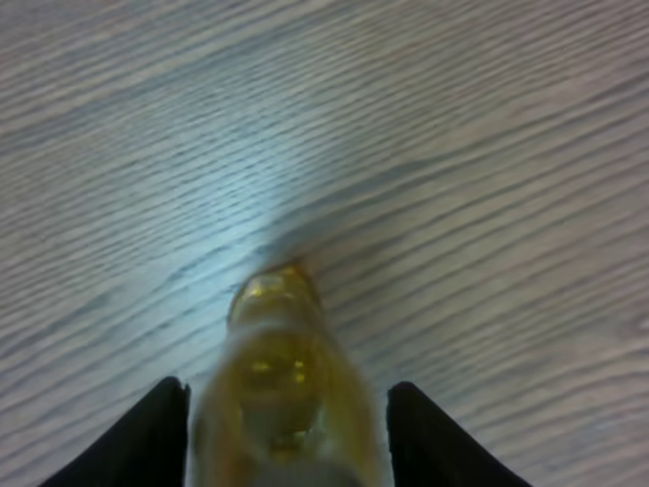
1. the depth at the surface at x=564, y=154, in mm? No need to be exact. Don't use digits.
Two hundred twenty-four millimetres
2. the depth at the surface at x=188, y=141, in mm? No need to be exact. Don't use digits.
Two hundred nine millimetres
3. the depth at the surface at x=18, y=234, in mm? No need to be exact. Don't use digits.
Two hundred five millimetres
4. the depth at the surface at x=42, y=190, in mm? No need to be exact. Don't use digits.
Two hundred five millimetres
5. the depth at the surface at x=143, y=110, in mm? No need to be exact. Don't use digits.
Two hundred seven millimetres
6. the depth at the surface at x=172, y=130, in mm? No need to be exact. Don't use digits.
Two hundred nine millimetres
7. Could you check if the surface at x=149, y=307 is closer to the camera than 90 millimetres?
No
